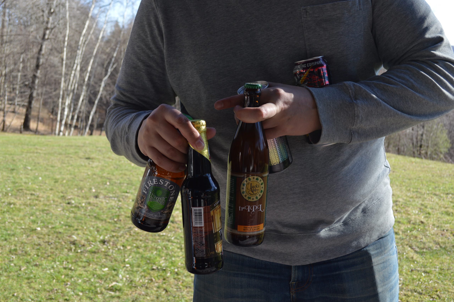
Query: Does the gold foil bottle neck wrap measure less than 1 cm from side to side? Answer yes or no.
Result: No.
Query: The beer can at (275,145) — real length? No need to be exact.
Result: Approx. 15 cm.
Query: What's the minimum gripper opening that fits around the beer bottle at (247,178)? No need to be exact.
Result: Approx. 6 cm.
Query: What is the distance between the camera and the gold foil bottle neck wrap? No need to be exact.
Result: Approx. 72 cm.
